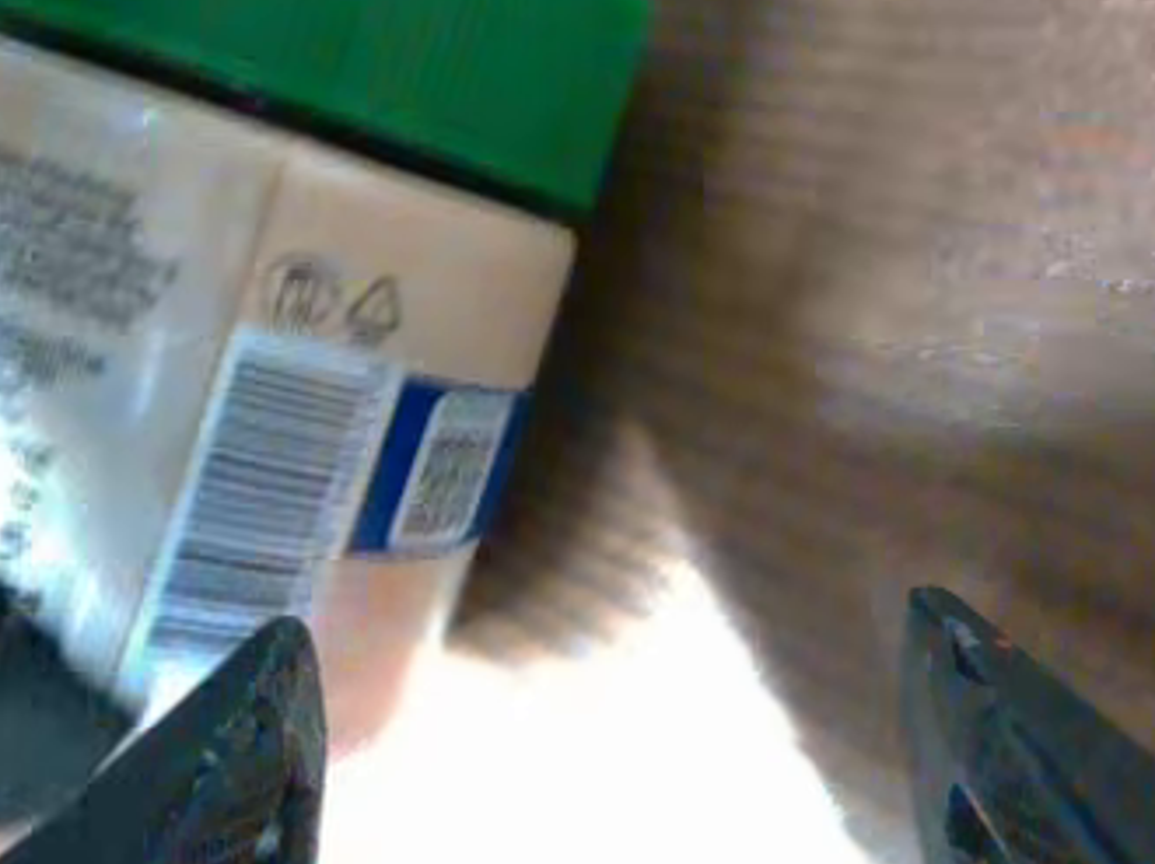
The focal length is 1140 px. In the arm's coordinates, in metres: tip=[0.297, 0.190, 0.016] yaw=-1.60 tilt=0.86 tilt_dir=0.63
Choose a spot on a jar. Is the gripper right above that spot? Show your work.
Jar: pixel (236, 187)
Going straight down, the gripper lands at: (734, 676)
Error right in the picture ≈ -0.014 m
Error up in the picture ≈ 0.041 m
Picture right, in the arm's axes = (cos(yaw), sin(yaw)) = (cos(-1.60), sin(-1.60)) = (-0.029, -1.000)
Picture up, in the arm's axes = (-sin(yaw), cos(yaw)) = (1.000, -0.029)
Move = error right * picture right + error up * picture up = -0.014 * (-0.029, -1.000) + 0.041 * (1.000, -0.029) = (0.041, 0.013) m
Goal = tip + move = (0.297, 0.190) + (0.041, 0.013) = (0.338, 0.203) m
Length of the move = sqrt(0.041^2 + 0.013^2) = 0.043 m
Lined up (within 0.02 m)? 0.043 >= 0.02, so no
